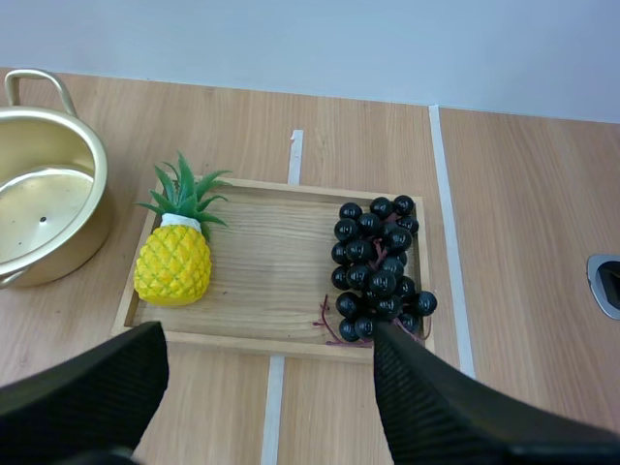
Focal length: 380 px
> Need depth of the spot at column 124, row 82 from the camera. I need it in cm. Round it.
45
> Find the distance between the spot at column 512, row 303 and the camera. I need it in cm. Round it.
35
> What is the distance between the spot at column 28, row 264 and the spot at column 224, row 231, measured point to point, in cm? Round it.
15
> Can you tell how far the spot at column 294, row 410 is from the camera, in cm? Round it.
30
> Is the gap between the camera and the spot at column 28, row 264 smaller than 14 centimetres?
no
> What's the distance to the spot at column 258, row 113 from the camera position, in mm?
437
